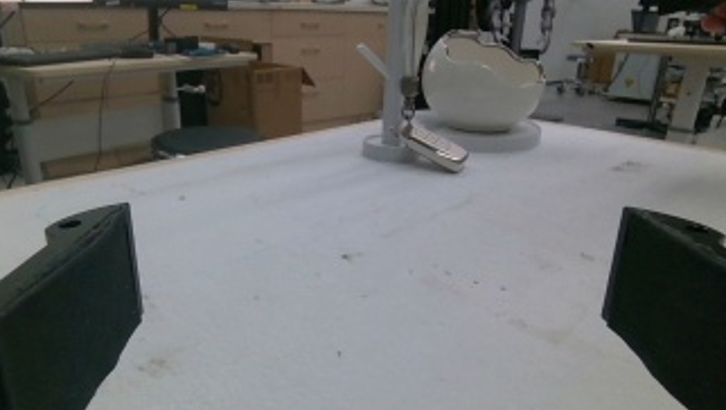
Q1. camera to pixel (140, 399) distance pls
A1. 17.6 centimetres

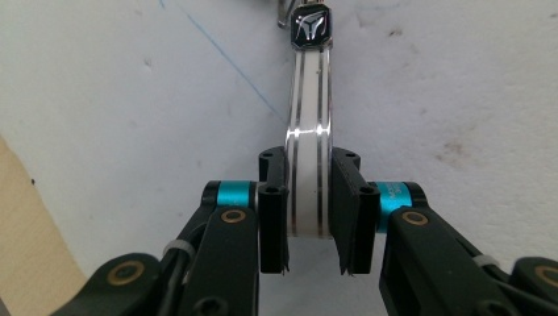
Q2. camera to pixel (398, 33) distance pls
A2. 12.1 centimetres

